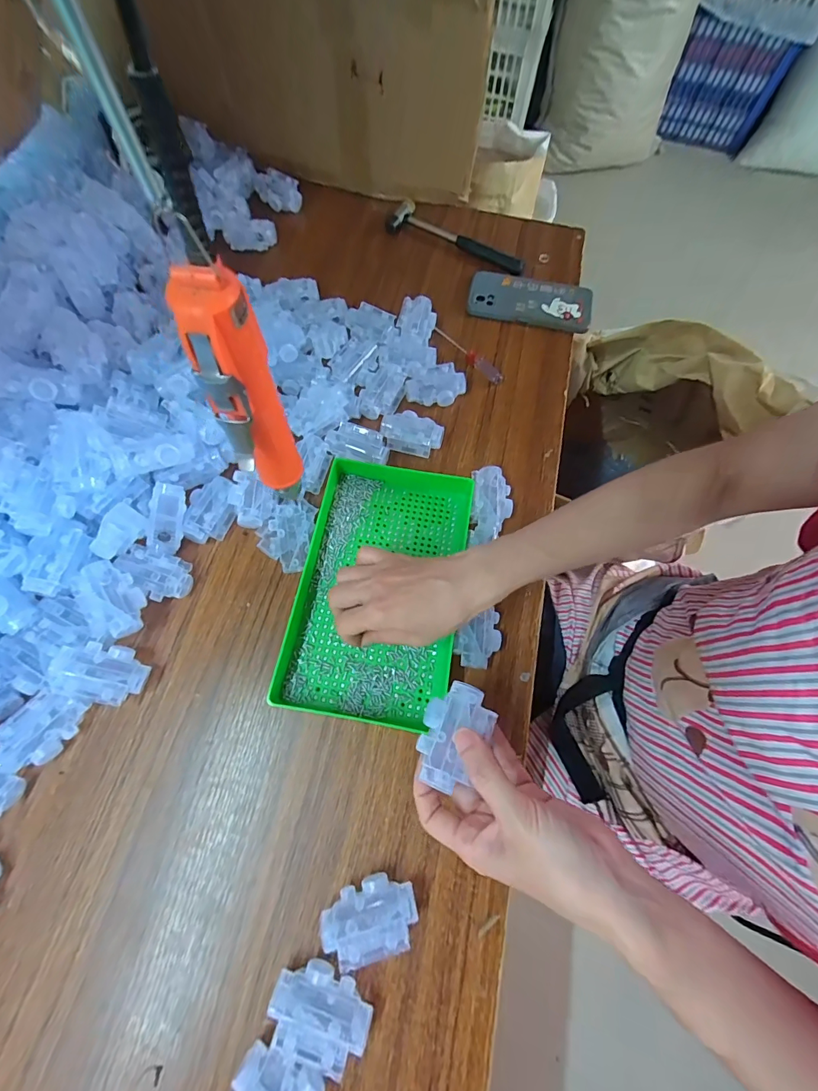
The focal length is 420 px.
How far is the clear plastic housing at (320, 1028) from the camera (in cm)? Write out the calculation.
Edges: (274, 988), (366, 1046)
Physical size across the line of sight ≈ 7.7 cm
Size in the image = sqrt((366 - 274)^2 + (1046 - 988)^2) = 109 px
Distance = focal length * physical size / size in the image = 420 * 7.7 / 109 = 29.7 cm
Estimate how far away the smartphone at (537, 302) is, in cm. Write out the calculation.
Edges: (468, 292), (591, 313)
Physical size across the line of sight ≈ 16.9 cm
Size in the image = sqrt((591 - 468)^2 + (313 - 292)^2) = 125 px
Distance = focal length * physical size / size in the image = 420 * 16.9 / 125 = 56.8 cm
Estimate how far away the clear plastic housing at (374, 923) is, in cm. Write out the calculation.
Edges: (320, 939), (416, 903)
Physical size across the line of sight ≈ 7.8 cm
Size in the image = sqrt((416 - 320)^2 + (939 - 903)^2) = 103 px
Distance = focal length * physical size / size in the image = 420 * 7.8 / 103 = 31.8 cm
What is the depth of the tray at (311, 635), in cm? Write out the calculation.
Edges: (401, 467), (351, 720)
Physical size across the line of sight ≈ 24.6 cm
Size in the image = sqrt((401 - 351)^2 + (720 - 467)^2) = 258 px
Distance = focal length * physical size / size in the image = 420 * 24.6 / 258 = 40.0 cm
